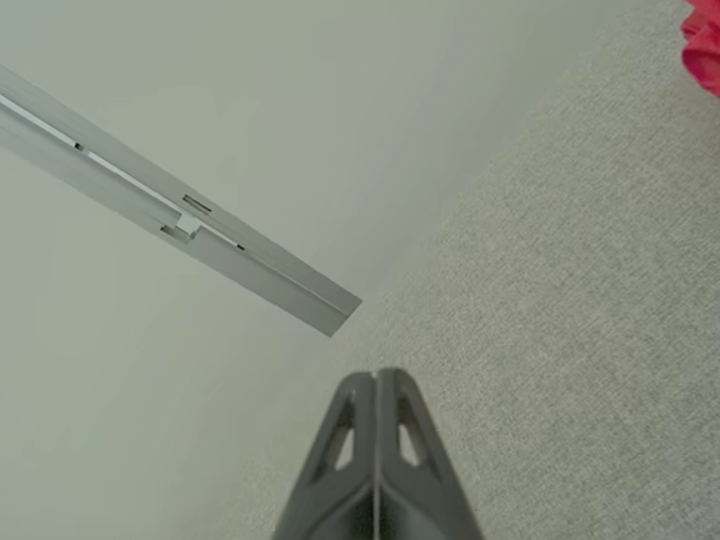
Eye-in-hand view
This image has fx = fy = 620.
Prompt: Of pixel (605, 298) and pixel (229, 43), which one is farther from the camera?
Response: Pixel (229, 43).

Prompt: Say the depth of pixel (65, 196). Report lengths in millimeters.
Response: Around 740 millimeters.

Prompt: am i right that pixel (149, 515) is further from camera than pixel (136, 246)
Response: Yes.

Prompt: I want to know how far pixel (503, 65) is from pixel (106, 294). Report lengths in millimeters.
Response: Around 555 millimeters.

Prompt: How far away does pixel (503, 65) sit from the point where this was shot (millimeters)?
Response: Around 696 millimeters.

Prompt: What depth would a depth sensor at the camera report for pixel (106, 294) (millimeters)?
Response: Around 801 millimeters.

